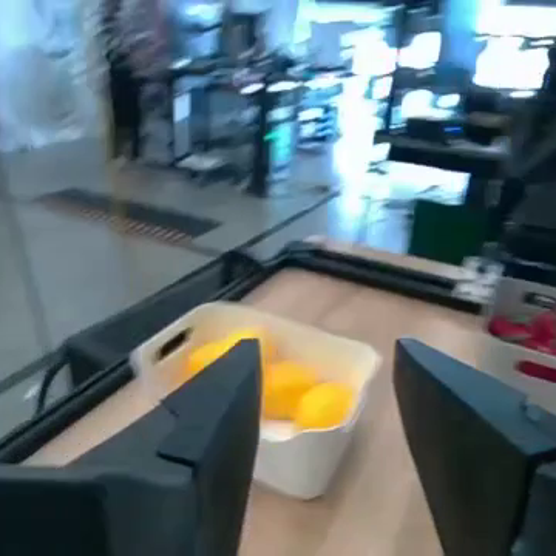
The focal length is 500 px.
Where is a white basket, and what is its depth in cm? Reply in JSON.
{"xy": [300, 454], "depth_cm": 38.3}
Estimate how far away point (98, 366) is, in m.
1.02
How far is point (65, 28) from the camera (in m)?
4.53
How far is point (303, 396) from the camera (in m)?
0.47
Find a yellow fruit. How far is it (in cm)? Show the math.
Pixel: (289, 379)
Edges: (290, 362), (290, 417)
Apparent size = 417 − 362 = 55 px
True size ≈ 5.3 cm
Depth = focal length × true size / apparent size = 500 × 5.3 / 55 = 48.2 cm
